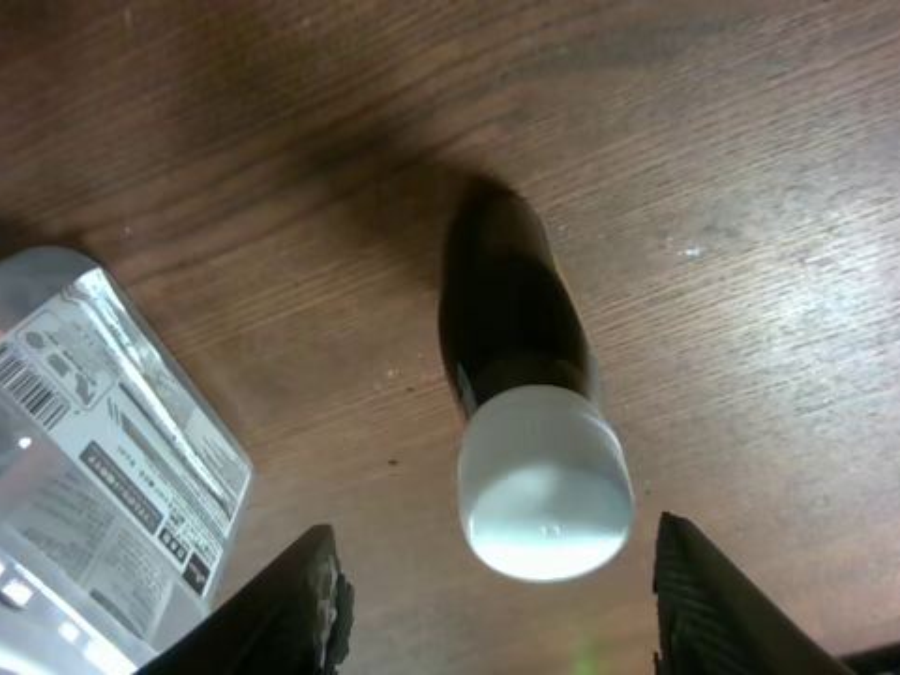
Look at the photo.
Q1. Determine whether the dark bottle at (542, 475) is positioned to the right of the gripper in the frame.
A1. yep

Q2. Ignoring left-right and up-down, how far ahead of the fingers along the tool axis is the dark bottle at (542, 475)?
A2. Still 0.2 inches.

